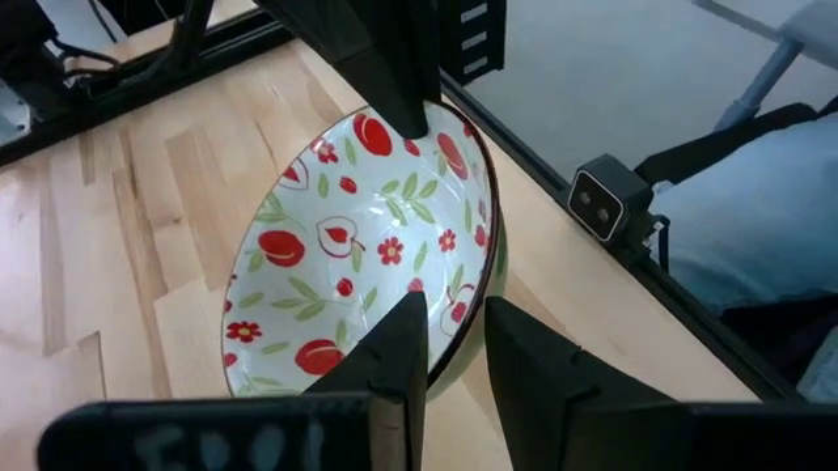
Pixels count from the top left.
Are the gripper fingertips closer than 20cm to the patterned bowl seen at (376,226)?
Yes
